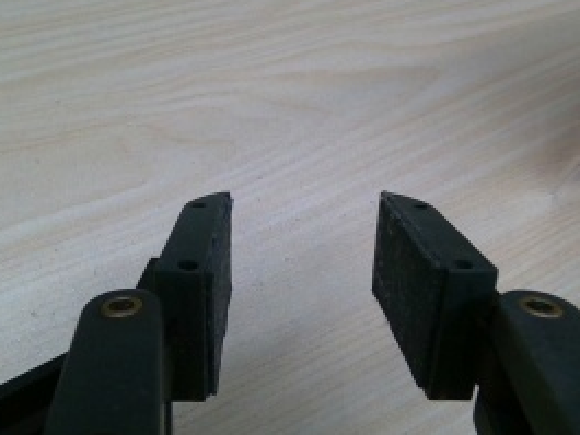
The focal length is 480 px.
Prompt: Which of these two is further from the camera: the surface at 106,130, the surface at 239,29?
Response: The surface at 239,29.

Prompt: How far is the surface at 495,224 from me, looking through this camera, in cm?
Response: Roughly 16.4 cm.

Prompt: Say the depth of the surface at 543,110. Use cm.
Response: Roughly 19.8 cm.

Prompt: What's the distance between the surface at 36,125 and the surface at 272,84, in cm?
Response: Roughly 8.5 cm.

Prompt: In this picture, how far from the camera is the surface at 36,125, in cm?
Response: Roughly 15.5 cm.

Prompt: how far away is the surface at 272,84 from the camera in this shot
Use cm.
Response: Roughly 18.1 cm.

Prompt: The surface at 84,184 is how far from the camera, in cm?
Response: Roughly 14.6 cm.

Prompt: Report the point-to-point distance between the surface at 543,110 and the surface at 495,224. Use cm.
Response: Roughly 6.6 cm.

